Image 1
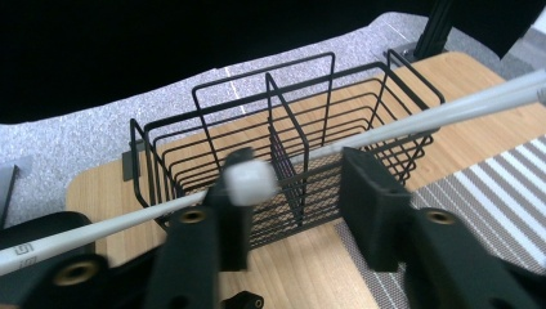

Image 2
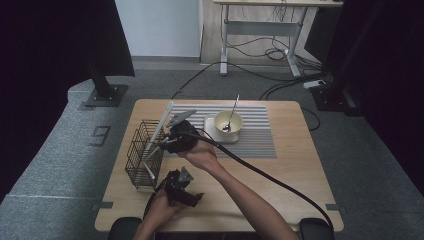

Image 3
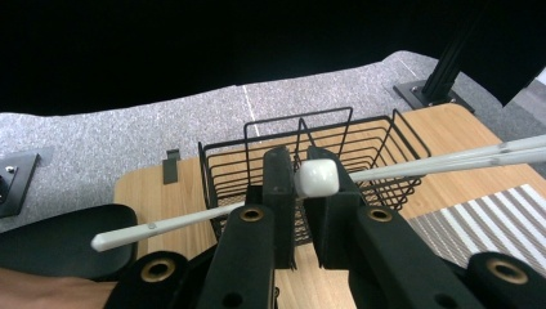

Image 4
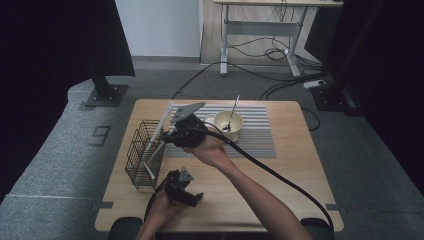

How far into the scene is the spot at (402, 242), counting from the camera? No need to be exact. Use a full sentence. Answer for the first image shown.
The z-distance from the camera to the spot at (402, 242) is 75 mm.

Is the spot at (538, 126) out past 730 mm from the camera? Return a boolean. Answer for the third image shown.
true

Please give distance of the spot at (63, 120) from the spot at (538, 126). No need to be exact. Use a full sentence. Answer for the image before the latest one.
The straight-line distance between the spot at (63, 120) and the spot at (538, 126) is 2329 mm.

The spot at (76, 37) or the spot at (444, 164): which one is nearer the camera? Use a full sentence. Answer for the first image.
Between the spot at (76, 37) and the spot at (444, 164), the one more in the foreground is the spot at (444, 164).

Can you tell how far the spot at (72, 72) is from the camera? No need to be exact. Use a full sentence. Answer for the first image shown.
The distance between the lens and the spot at (72, 72) is 947 mm.

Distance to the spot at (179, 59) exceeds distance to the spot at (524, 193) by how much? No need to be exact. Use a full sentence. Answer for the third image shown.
Depth-wise, the spot at (179, 59) exceeds the spot at (524, 193) by 680 mm.

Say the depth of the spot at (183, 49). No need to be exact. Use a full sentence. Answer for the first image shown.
The spot at (183, 49) has a depth from the camera of 1039 mm.

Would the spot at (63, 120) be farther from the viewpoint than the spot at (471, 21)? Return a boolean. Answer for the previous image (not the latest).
true

